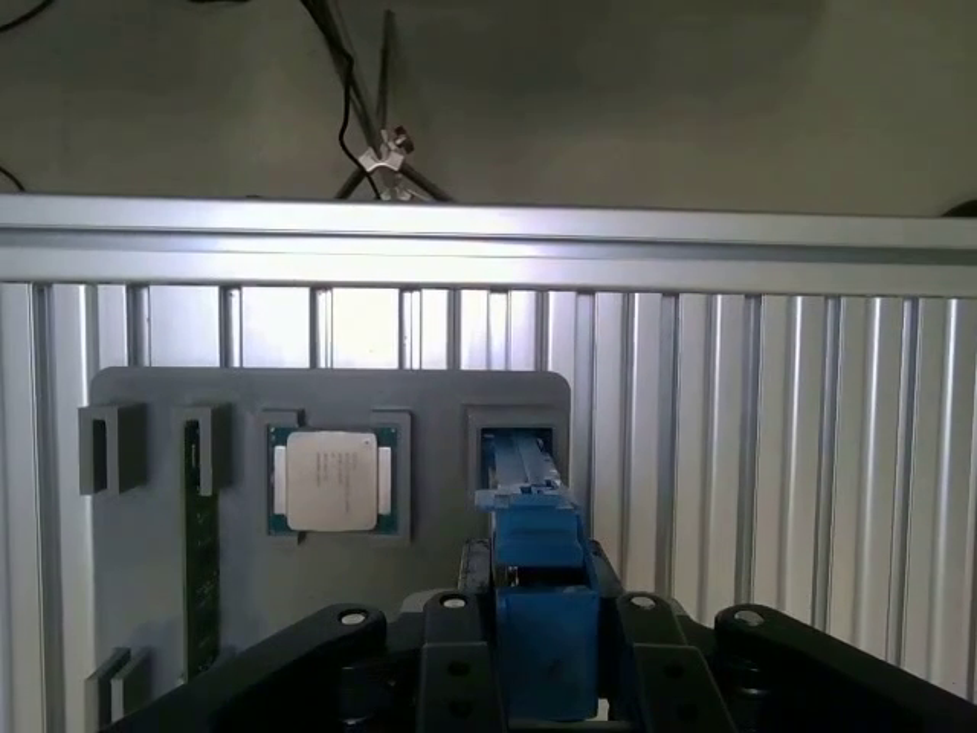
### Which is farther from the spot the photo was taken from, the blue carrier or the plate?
That's the plate.

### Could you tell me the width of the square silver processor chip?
I'd put it at 37 millimetres.

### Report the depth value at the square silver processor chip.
Depth: 247 millimetres.

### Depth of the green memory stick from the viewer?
246 millimetres or so.

